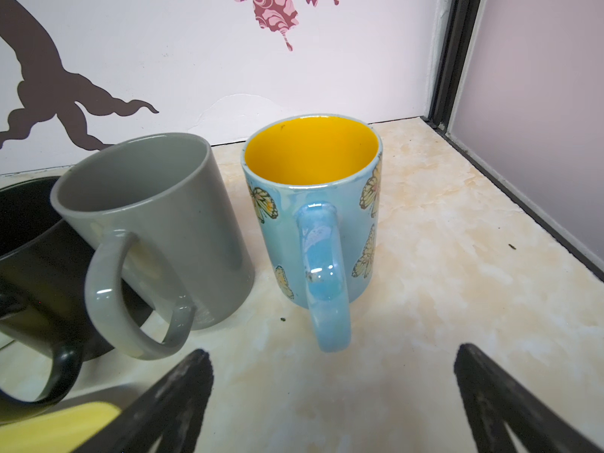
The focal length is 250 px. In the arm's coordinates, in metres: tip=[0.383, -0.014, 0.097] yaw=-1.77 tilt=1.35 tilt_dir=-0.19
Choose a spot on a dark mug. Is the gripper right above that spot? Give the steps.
Dark mug: pixel (37, 255)
Where the gripper would land: (338, 427)
Offset right in the picture ≈ -0.154 m
Offset up in the picture ≈ 0.051 m
Picture right, in the arm's axes = (cos(yaw), sin(yaw)) = (cos(-1.77), sin(-1.77)) = (-0.198, -0.980)
Picture up, in the arm's axes = (-sin(yaw), cos(yaw)) = (0.980, -0.198)
Move = offset right · picture right + offset up · picture up = -0.154 · (-0.198, -0.980) + 0.051 · (0.980, -0.198) = (0.080, 0.141) m
New position = tip + move = (0.383, -0.014) + (0.080, 0.141) = (0.463, 0.127) m
Length of the move = √(0.080² + 0.141²) = 0.162 m
Lined up (within 0.02 m)? 0.162 ≥ 0.02, so no
